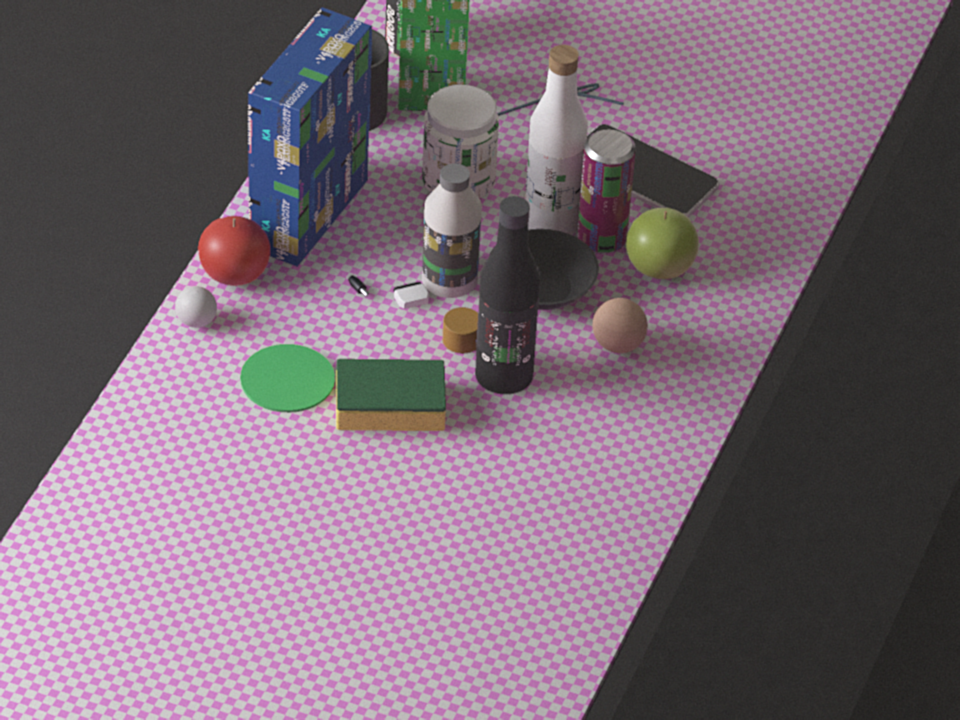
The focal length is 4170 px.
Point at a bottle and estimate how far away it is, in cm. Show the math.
Location: (451, 235)
Opposite edges: (424, 229), (480, 232)
Size in pixels = sqrt((480 - 424)^2 + (232 - 229)^2) = 56 px
Physical size: about 5.8 cm
Depth = focal length * physical size / size in pixels = 4170 * 5.8 / 56 = 431.9 cm
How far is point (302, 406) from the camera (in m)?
4.21
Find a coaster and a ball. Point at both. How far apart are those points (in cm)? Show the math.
Coaster: at (287, 378), depth: about 424.3 cm
Ball: at (620, 325), depth: about 425.5 cm
Difference in the image plane: about 34.3 cm
Depth difference = 425.5 - 424.3 = 1.2 cm
Distance = sqrt(difference in the image plane^2 + depth difference^2) = sqrt(34.3^2 + 1.2^2) = 34.3 cm
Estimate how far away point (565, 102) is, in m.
4.30
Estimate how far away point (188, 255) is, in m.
5.57
